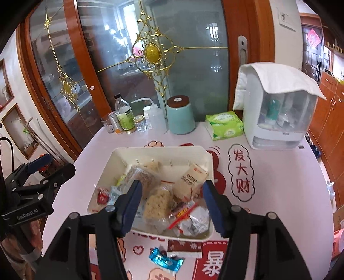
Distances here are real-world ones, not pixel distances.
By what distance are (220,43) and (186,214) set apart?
553 mm

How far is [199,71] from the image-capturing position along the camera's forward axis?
455mm

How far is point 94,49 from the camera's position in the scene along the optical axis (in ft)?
1.33

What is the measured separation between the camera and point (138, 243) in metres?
0.27

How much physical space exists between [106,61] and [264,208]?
0.82 m

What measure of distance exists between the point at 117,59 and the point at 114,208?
1.978 feet

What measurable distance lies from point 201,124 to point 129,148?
323 mm

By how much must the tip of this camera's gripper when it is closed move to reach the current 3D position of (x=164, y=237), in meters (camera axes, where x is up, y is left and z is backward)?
(-0.135, 0.016, -0.083)

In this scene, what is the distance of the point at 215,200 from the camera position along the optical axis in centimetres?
8.7

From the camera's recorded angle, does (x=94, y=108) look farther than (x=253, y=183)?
Yes

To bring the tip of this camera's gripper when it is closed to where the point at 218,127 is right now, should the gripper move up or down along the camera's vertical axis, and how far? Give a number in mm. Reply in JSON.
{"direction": "up", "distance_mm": 112}

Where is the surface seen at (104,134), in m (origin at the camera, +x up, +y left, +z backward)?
(0.075, 0.378, -0.658)

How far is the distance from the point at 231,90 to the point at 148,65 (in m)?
0.36

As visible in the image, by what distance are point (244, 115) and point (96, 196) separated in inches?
22.06

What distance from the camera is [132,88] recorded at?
0.55 meters

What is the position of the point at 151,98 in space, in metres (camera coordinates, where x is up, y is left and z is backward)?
(0.231, 0.099, -0.576)

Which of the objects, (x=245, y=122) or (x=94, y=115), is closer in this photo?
(x=245, y=122)

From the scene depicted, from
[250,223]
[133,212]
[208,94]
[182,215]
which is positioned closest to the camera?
[250,223]

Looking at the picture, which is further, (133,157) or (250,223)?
(133,157)

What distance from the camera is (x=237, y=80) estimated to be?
0.37 metres

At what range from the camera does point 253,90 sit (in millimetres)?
309

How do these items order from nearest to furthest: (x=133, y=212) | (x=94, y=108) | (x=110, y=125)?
(x=133, y=212)
(x=110, y=125)
(x=94, y=108)

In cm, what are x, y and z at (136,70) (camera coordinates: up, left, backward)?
(33.5, 15.6, -47.9)

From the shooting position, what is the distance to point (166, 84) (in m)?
0.52

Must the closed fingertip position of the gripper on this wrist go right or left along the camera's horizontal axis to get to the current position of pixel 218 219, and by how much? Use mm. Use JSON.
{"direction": "right", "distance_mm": 30}

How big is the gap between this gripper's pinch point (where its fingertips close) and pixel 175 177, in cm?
27.8

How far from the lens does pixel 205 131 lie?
1.742 feet
